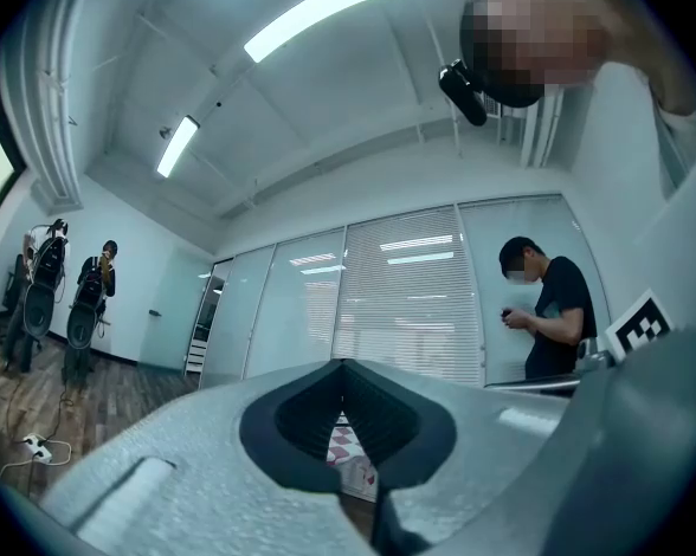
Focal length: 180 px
(1) the camera and pixel (x=277, y=322) more than 1 meter apart?
1: Yes
2: No
Solution: 1: Yes
(2) Camera distance of pixel (x=277, y=253)?
1: 2.34 meters
2: 3.59 meters
Solution: 1: 2.34 meters
(3) Find the distance between pixel (x=491, y=280) and the camera.
1: 2.15 meters
2: 1.11 meters
Solution: 2: 1.11 meters
(4) How much more distant from the viewpoint is pixel (x=265, y=124) than pixel (x=405, y=368)?
1: 1.16 meters
2: 0.64 meters
Solution: 2: 0.64 meters
(5) Estimate how far from the lens pixel (x=195, y=267) is.
1: 1.43 meters
2: 3.03 meters
Solution: 2: 3.03 meters
(6) What depth would a depth sensor at the camera report for pixel (x=485, y=331)?
1: 1.01 meters
2: 0.53 meters
Solution: 1: 1.01 meters
(7) Please give distance of pixel (x=485, y=331) from pixel (x=195, y=267).
1: 1.66 meters
2: 4.57 meters
3: 2.75 meters
Solution: 2: 4.57 meters
(8) Estimate how far pixel (x=265, y=124) lies from pixel (x=405, y=368) in the physical scene.
1: 1.43 meters
2: 3.14 meters
Solution: 2: 3.14 meters
